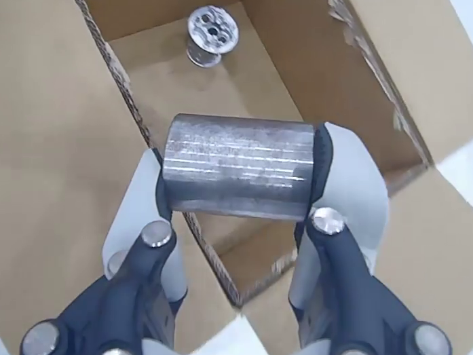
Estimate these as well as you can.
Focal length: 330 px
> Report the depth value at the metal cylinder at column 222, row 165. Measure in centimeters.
It's roughly 10.8 cm from the lens.
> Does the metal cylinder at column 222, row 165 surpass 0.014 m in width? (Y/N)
Y
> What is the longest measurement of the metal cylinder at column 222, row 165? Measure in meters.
Looks like 0.049 m.
